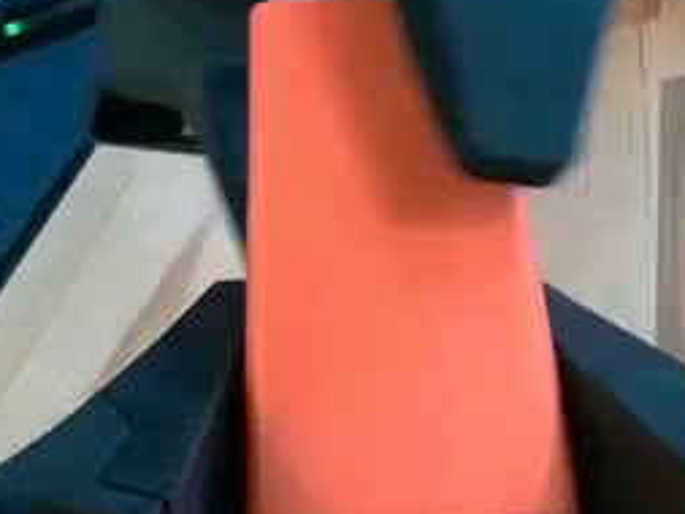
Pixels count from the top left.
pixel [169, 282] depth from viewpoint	14.7 inches
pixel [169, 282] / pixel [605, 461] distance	12.2 inches
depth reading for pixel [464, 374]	3.3 inches
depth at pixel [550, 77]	3.2 inches
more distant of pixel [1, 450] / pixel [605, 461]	Pixel [1, 450]
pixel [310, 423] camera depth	3.2 inches
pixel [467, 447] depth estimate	3.2 inches
